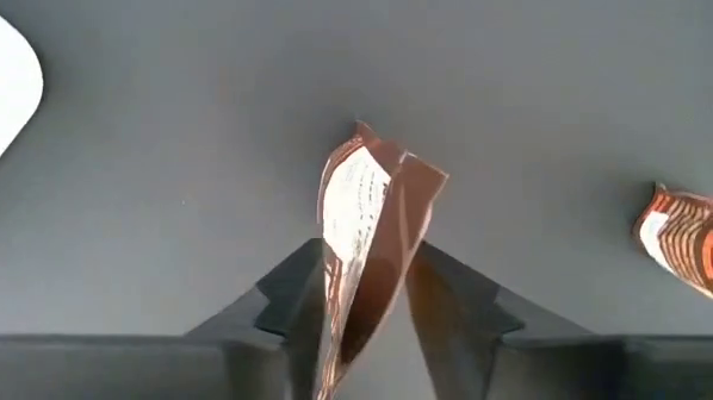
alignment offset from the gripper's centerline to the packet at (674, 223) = 14.9 centimeters right, 2.1 centimeters down
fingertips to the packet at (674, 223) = 16.5 centimeters
